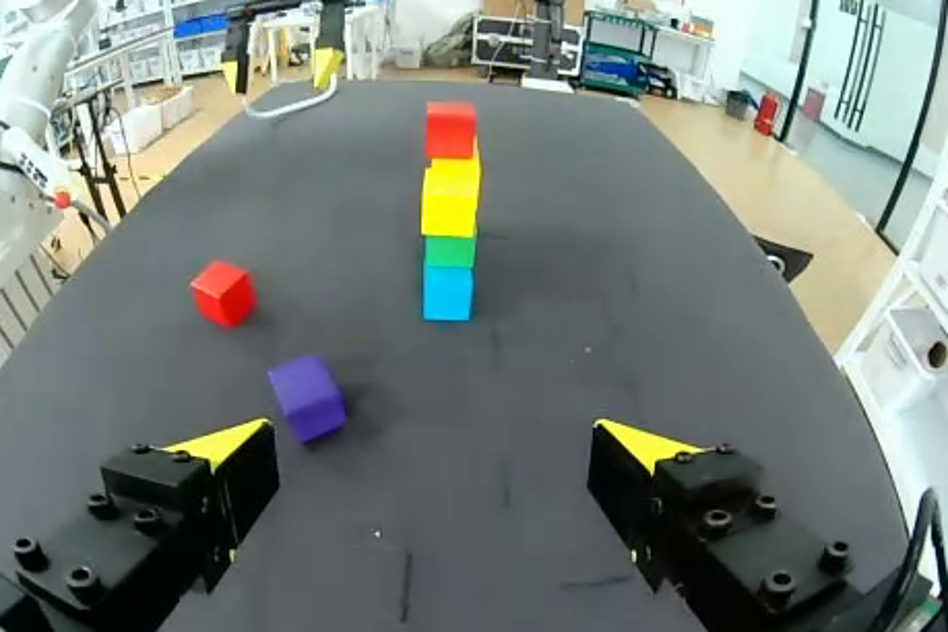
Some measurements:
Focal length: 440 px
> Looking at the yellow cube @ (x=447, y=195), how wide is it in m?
0.029m
